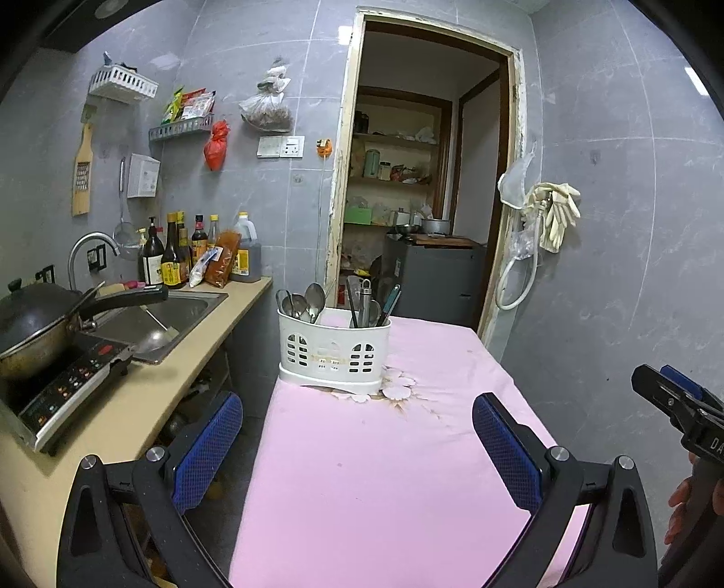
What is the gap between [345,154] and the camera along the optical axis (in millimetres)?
880

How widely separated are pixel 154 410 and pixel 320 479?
0.28 metres

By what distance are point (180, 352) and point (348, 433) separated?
38.0cm

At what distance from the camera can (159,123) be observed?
66.4 centimetres

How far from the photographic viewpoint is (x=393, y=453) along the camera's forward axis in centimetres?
34.7

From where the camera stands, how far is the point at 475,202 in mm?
1581

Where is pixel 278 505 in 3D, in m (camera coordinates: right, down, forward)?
(-0.089, 0.214, 0.252)

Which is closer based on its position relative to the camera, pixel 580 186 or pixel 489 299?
pixel 580 186

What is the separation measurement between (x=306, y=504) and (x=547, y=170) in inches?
50.68

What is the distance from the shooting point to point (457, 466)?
0.33 meters

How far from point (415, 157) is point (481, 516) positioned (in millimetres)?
2405

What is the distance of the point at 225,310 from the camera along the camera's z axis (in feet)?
2.28

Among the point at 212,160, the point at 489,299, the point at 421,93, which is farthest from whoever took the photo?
the point at 421,93

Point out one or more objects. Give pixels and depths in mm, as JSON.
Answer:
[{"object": "white perforated plastic caddy", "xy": [334, 346], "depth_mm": 427}, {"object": "steel sink", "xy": [172, 317], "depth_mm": 747}]

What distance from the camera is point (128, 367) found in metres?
0.40

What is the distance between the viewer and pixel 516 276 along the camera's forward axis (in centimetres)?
103.3

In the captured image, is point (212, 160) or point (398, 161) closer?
point (212, 160)

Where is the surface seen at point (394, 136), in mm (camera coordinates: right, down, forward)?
(296, -1428, 1884)
